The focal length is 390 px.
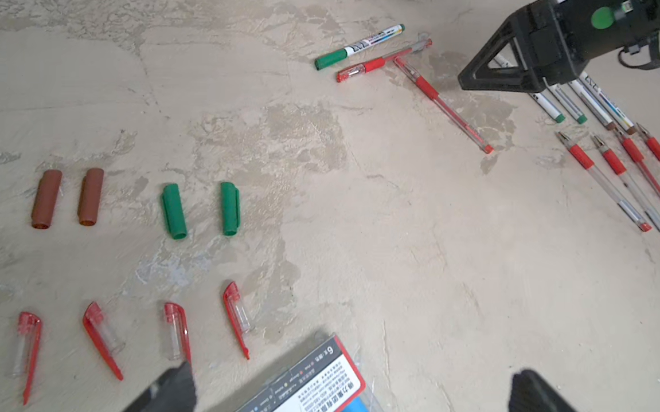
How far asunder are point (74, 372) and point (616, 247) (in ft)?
1.585

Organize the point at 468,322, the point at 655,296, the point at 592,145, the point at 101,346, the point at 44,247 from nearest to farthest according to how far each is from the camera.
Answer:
1. the point at 101,346
2. the point at 44,247
3. the point at 468,322
4. the point at 655,296
5. the point at 592,145

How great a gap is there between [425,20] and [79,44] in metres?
0.400

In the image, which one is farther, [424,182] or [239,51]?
[239,51]

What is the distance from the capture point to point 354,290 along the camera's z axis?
0.321 metres

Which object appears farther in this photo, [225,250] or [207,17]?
[207,17]

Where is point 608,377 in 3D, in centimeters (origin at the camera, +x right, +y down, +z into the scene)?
(23.9, 13.6, 32.9)

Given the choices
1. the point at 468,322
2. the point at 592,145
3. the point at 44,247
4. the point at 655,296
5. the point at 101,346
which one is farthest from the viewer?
the point at 592,145

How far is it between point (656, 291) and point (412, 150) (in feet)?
0.914

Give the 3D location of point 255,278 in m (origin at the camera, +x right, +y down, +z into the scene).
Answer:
(-0.058, 0.052, 0.311)

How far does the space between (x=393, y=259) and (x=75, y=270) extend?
24.0 cm

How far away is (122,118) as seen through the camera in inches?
13.79

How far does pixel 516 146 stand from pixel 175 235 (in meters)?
0.365

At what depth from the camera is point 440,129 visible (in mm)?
417

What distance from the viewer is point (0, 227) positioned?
0.294 m

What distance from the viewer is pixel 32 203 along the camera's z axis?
0.305m

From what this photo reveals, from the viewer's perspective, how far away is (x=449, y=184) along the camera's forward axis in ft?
1.268

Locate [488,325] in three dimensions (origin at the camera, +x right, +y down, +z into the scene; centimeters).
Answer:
(13.5, 9.3, 32.9)

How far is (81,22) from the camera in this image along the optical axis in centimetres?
38.9

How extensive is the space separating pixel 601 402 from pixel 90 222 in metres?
0.426

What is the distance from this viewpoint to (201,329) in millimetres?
289

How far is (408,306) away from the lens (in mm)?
324

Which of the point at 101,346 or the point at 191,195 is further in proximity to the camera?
the point at 191,195
